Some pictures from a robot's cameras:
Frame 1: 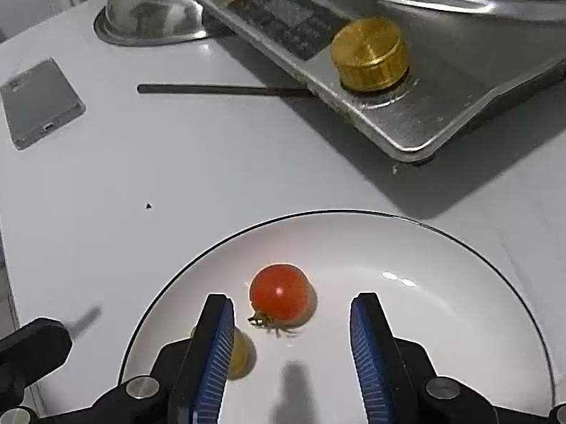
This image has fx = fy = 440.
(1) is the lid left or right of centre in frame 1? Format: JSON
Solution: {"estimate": "left"}
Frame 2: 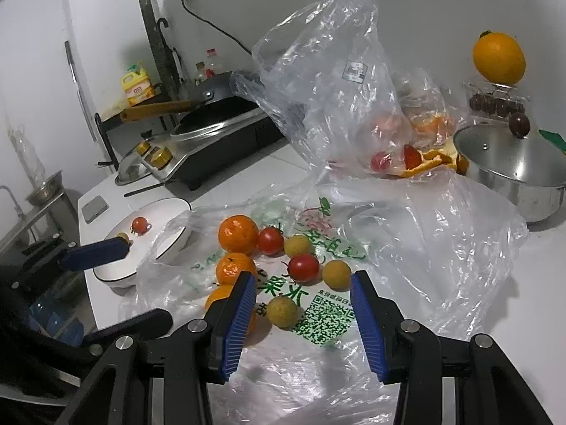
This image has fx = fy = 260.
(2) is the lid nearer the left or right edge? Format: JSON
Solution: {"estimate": "right"}
